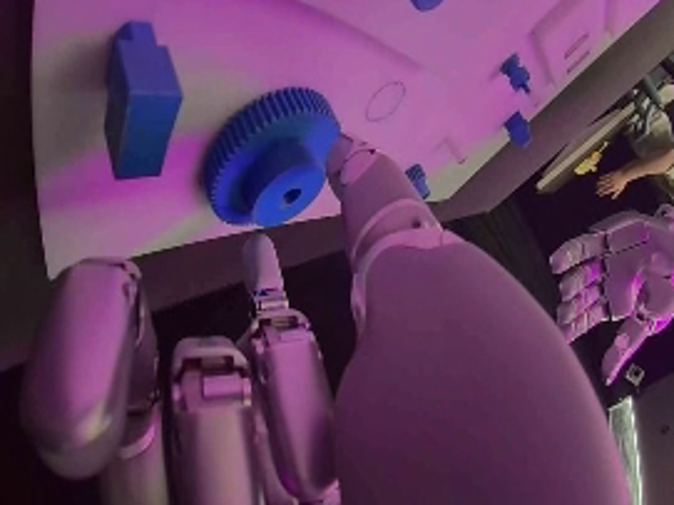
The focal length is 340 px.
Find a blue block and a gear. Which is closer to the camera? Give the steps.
Blue block: pixel (143, 98), depth ≈ 5.3 cm
Gear: pixel (274, 157), depth ≈ 11.4 cm
Compare the depths: 5.3 < 11.4
Closer to the camera: blue block
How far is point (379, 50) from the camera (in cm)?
11.9
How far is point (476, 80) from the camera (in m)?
0.182
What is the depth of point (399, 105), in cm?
16.3
